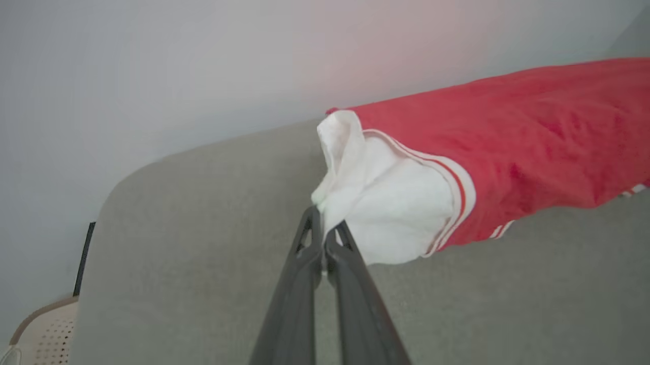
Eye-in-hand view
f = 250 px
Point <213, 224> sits 26.4cm from the camera.
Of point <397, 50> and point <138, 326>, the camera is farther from point <397, 50>.
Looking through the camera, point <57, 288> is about 53.2cm away.
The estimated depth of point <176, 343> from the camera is 20.7cm.
